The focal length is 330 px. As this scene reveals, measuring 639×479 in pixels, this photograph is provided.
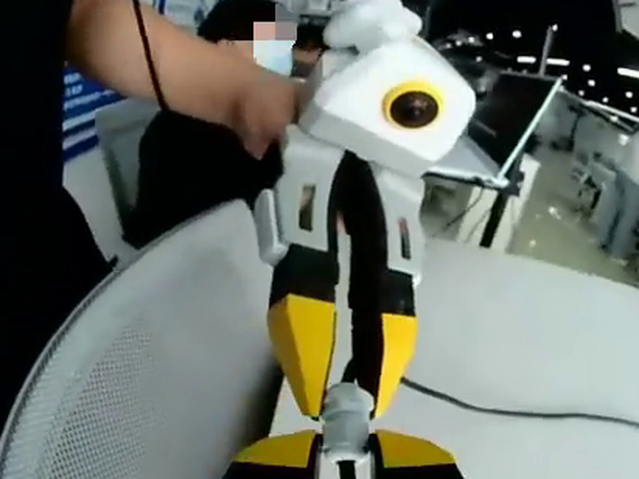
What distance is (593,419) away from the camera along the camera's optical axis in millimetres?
280

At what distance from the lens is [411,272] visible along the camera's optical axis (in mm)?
163

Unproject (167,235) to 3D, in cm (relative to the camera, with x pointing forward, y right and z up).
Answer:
(28.0, -14.0, 0.6)

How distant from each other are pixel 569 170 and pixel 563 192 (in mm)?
487

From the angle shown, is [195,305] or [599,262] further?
[599,262]

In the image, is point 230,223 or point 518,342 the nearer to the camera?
point 230,223

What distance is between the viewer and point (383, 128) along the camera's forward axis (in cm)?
14.4

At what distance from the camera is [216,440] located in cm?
25.6

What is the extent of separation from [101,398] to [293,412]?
189mm

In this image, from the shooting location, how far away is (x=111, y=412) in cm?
17.9

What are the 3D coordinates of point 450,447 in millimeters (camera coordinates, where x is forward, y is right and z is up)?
(270, 134, -210)

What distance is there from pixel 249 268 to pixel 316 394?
263 millimetres

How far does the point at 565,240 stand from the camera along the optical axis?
2567 millimetres

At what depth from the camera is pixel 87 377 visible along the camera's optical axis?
0.567 feet

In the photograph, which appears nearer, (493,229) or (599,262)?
(493,229)

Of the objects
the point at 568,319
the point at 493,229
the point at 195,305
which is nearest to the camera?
the point at 195,305

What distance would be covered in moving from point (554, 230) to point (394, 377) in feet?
11.396

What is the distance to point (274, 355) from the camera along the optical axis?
36.7 centimetres

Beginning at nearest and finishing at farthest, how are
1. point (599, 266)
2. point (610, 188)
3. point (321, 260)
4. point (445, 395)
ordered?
1. point (321, 260)
2. point (445, 395)
3. point (599, 266)
4. point (610, 188)

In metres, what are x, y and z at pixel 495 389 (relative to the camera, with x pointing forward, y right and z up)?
(0.334, 0.217, -0.181)

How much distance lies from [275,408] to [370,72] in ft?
1.001

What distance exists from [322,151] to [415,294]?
0.374 m

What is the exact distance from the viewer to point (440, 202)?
262.4cm
